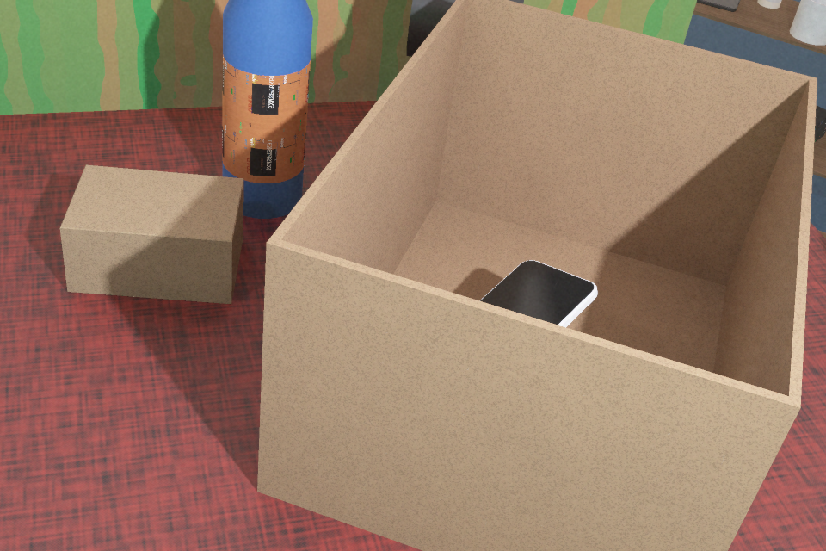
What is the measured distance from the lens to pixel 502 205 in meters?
1.00

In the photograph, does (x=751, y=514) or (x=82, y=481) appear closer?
(x=82, y=481)

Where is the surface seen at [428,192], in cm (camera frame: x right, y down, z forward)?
(1.5, -7.8, 97.0)

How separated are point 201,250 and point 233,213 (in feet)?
0.15

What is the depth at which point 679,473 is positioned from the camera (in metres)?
0.58

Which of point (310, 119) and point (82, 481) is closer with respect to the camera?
point (82, 481)

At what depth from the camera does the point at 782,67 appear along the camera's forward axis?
3.44m

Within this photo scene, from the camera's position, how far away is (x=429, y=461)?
0.65 meters

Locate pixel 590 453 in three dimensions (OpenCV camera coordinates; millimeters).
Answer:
(103, 103, 598)

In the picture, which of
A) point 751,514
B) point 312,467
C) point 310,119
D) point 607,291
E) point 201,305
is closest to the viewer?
point 312,467

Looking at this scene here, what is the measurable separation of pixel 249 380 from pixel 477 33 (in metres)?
0.36

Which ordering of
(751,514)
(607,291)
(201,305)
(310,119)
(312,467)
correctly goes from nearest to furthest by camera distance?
(312,467) < (751,514) < (201,305) < (607,291) < (310,119)

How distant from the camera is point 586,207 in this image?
96.7cm

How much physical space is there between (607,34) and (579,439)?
0.41 m

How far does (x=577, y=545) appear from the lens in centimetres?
64.8

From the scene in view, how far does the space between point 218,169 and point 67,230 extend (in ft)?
0.76

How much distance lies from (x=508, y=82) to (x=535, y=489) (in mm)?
418

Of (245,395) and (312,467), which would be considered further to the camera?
(245,395)

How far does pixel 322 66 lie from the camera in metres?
1.18

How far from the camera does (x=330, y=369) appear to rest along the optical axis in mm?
628

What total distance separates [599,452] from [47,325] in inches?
18.27

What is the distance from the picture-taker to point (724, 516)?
0.59 metres

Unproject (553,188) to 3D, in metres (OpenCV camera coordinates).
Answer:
(0.131, -0.082, 0.967)
